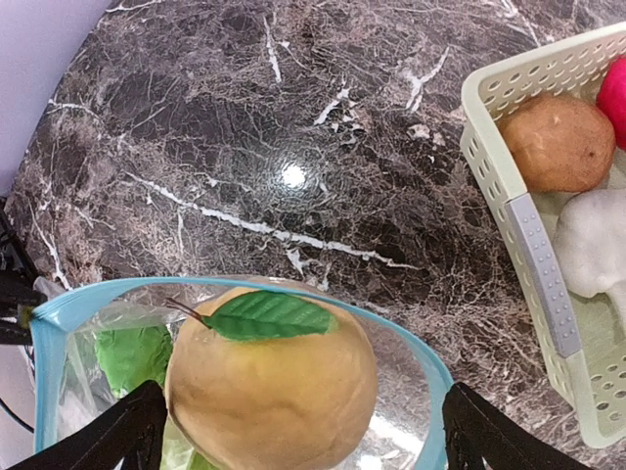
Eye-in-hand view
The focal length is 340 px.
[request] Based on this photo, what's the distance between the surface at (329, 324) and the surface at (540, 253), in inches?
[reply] approx. 4.1 in
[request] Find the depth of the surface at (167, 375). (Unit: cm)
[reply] approx. 9.8 cm
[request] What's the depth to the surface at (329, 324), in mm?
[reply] approx. 93 mm
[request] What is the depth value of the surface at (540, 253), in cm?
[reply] approx. 12.4 cm
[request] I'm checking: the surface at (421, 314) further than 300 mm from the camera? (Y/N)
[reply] N
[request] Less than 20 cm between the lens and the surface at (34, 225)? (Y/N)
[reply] N
